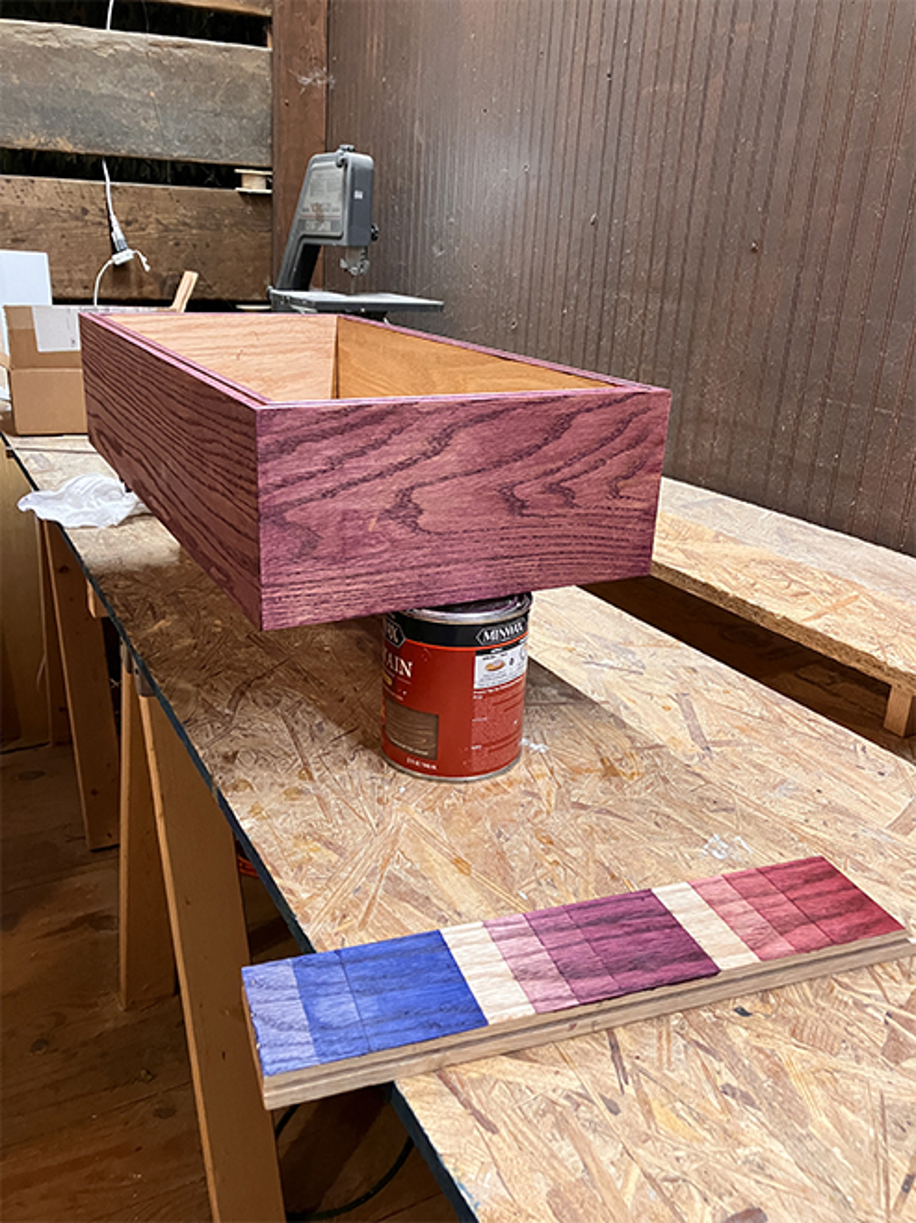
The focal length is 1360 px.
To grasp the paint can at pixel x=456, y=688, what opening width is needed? around 4 in
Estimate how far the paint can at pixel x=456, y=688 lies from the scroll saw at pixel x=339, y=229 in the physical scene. around 62 in
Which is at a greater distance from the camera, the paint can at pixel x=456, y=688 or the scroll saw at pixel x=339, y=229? the scroll saw
